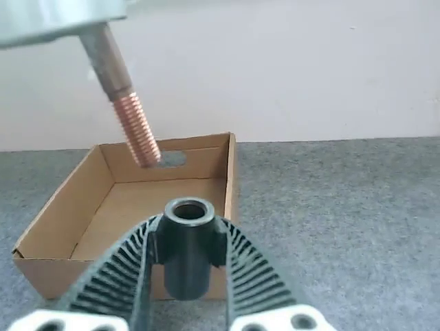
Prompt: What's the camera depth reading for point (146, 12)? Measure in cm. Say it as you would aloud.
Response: Forty centimetres.

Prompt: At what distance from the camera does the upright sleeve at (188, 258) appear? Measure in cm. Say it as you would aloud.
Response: Eleven centimetres.

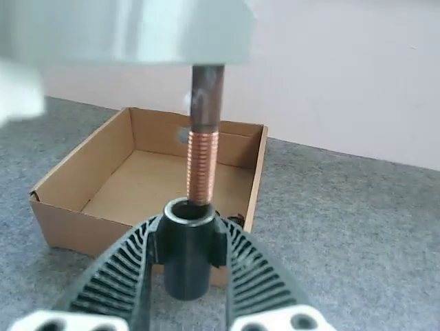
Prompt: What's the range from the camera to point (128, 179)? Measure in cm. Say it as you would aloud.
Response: Thirty-seven centimetres.

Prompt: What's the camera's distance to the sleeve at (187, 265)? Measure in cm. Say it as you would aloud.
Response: Eleven centimetres.

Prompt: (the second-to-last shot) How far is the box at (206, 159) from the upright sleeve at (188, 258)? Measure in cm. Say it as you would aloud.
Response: Twenty-nine centimetres.

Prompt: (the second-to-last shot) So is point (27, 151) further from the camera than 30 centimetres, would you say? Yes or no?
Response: Yes.

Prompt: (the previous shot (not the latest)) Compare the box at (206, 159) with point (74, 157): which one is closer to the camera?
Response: The box at (206, 159).

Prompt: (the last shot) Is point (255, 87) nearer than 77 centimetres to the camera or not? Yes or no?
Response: Yes.

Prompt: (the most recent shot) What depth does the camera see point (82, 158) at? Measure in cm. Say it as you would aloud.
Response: Thirty-one centimetres.

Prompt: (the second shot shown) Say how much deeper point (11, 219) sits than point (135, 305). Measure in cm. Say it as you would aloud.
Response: Twenty-five centimetres.

